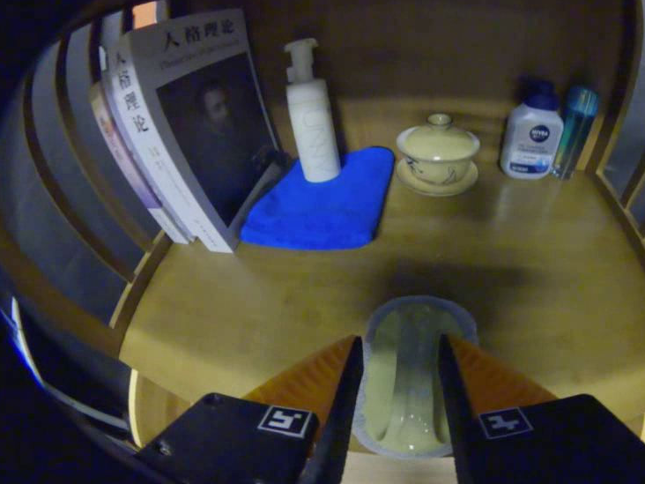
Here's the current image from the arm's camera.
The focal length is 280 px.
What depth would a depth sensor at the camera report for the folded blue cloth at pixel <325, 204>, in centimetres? 27.5 centimetres.
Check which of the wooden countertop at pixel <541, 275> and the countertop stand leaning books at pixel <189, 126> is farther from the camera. The countertop stand leaning books.
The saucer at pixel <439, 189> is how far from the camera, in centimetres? 25.9 centimetres.
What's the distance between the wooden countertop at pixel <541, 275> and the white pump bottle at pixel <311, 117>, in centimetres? 27.9 centimetres.
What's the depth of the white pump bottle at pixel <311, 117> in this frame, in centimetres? 26.9 centimetres.
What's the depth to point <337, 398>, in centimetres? 9.0 centimetres.
